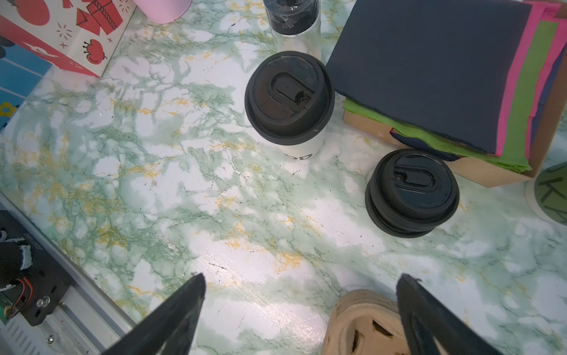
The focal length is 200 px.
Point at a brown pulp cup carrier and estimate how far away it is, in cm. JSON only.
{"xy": [362, 325], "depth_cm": 20.4}
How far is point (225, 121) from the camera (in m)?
0.323
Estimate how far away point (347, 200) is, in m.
0.271
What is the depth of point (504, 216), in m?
0.242
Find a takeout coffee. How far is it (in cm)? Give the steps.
Pixel: (289, 101)
Edges: (245, 89), (331, 115)
Span in the image = sqrt((331 - 245)**2 + (115 - 89)**2) = 90 px
Real span ~ 8.4 cm
Distance = focal length * real span / span in the image = 200 * 8.4 / 90 = 18.7 cm
